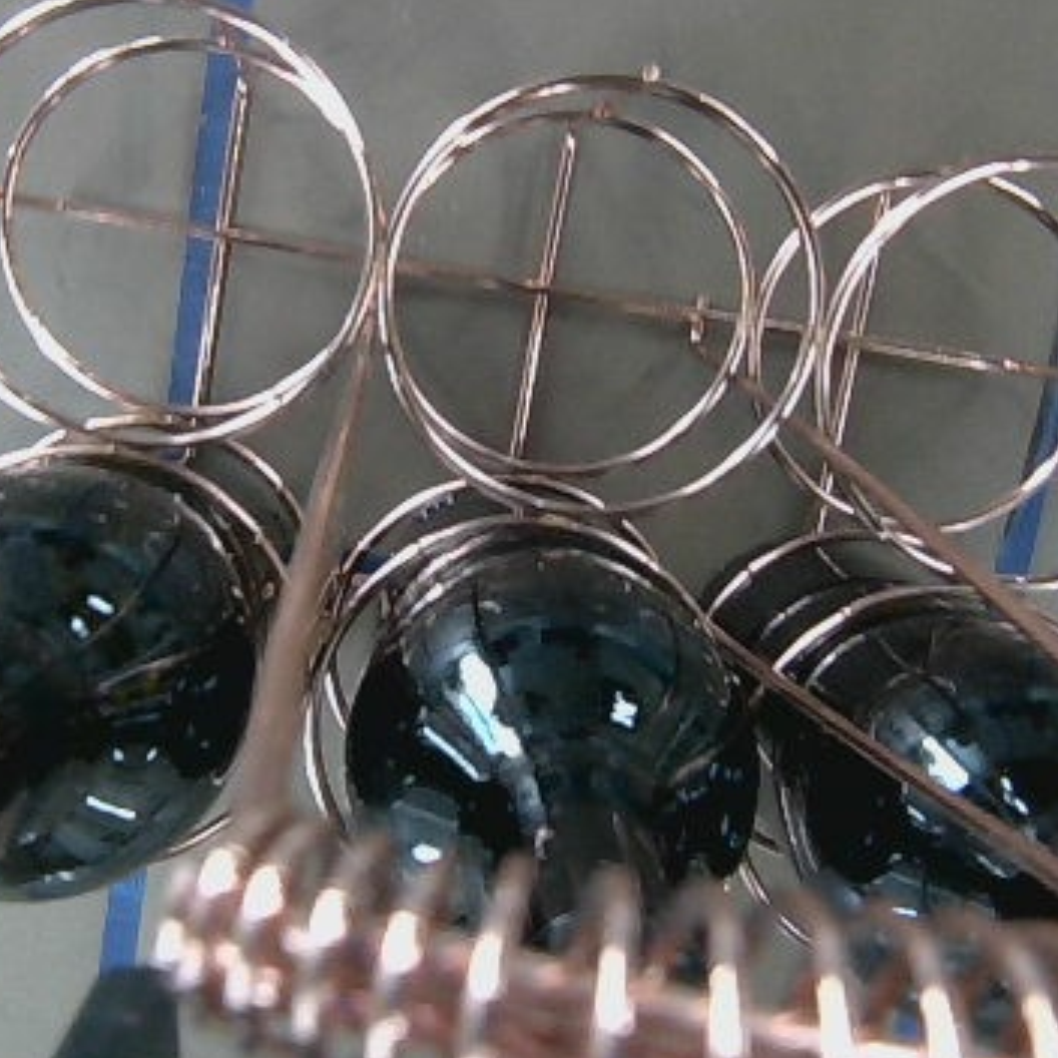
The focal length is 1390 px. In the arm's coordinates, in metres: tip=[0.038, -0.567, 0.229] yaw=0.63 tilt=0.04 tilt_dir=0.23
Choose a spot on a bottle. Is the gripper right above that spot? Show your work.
Bottle: at (34, 656)
Spot straight below the gripper: (596, 987)
Gap right in the picture ≈ -0.073 m
Gap up in the picture ≈ 0.031 m
Picture right, in the arm's axes = (cos(yaw), sin(yaw)) = (cos(0.63), sin(0.63)) = (0.808, 0.589)
Picture up, in the arm's axes = (-sin(yaw), cos(yaw)) = (-0.589, 0.808)
Move = gap right × picture right + gap up × picture up = -0.073 × (0.808, 0.589) + 0.031 × (-0.589, 0.808) = (-0.077, -0.018) m
New position = tip + move = (0.038, -0.567) + (-0.077, -0.018) = (-0.039, -0.585) m
Distance to move = √((-0.077)² + (-0.018)²) = 0.079 m
Lined up (within 0.02 m)? 0.079 ≥ 0.02, so no
